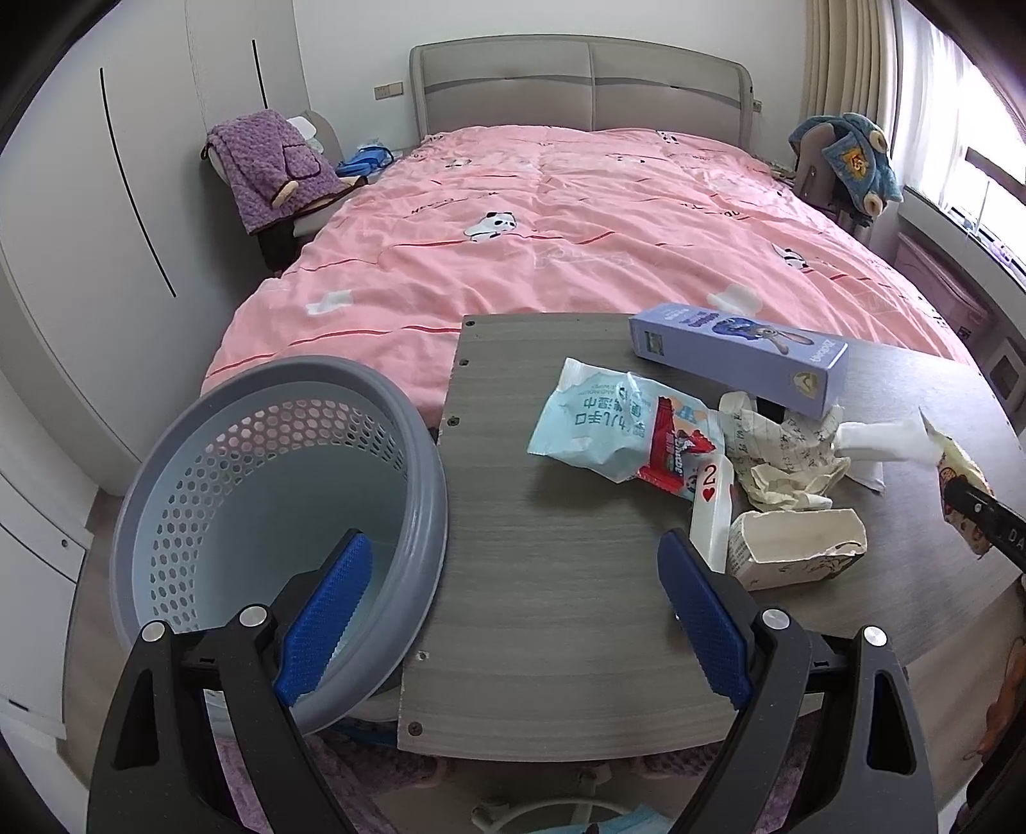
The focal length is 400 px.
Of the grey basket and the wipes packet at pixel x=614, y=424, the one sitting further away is the grey basket.
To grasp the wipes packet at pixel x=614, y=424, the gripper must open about 59 millimeters.
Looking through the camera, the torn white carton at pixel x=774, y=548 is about 151 millimeters away.
